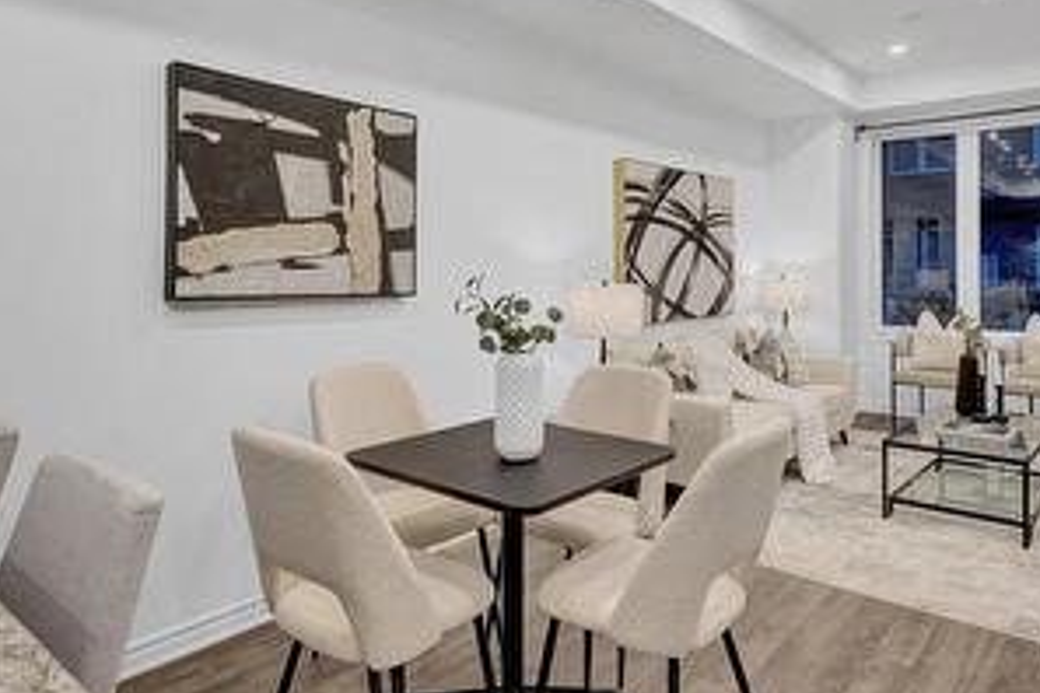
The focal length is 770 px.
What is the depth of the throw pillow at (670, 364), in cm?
446.5
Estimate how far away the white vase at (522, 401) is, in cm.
228.9
